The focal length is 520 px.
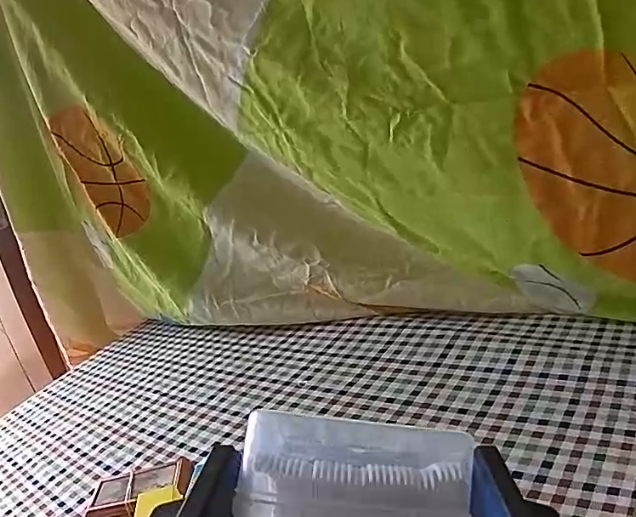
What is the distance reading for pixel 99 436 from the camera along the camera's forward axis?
1.335 ft

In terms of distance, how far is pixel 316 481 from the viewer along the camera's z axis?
0.326 ft

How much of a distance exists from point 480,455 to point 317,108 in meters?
0.335

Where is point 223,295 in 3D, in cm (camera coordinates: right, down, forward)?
(-9.8, 3.7, 53.3)

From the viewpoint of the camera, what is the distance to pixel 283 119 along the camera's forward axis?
0.415m

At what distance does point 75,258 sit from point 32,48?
29.6cm

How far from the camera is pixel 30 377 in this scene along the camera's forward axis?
0.823 m

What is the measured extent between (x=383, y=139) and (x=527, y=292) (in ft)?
0.532

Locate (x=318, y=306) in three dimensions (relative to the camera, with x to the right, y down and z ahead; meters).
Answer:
(0.000, 0.046, 0.498)

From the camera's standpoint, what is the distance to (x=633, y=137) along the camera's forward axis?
0.921 ft

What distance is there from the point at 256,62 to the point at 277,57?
0.021 meters

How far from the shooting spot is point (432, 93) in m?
0.342

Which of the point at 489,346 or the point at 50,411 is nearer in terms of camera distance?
the point at 489,346

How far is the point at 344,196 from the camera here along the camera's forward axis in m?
0.427

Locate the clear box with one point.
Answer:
(354, 485)

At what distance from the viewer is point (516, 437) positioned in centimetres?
28.1

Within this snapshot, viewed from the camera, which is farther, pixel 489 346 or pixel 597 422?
pixel 489 346
